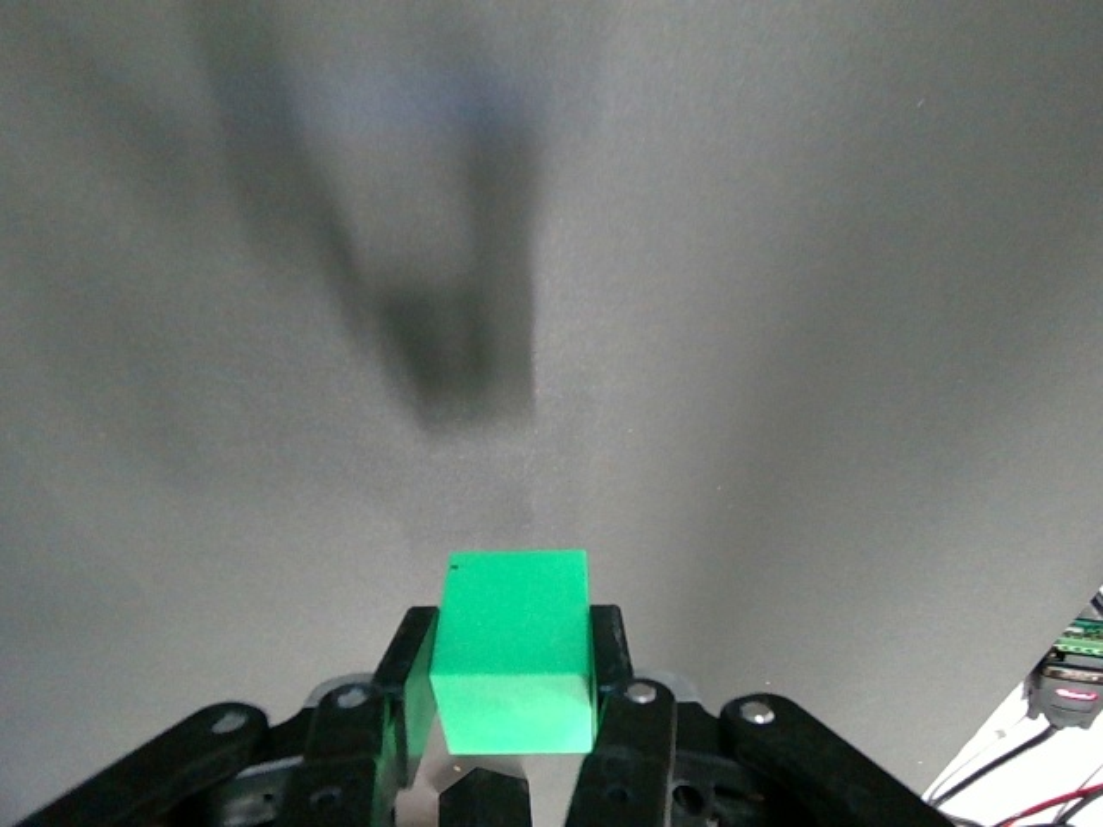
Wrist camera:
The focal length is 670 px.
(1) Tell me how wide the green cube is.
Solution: About 3.3 centimetres
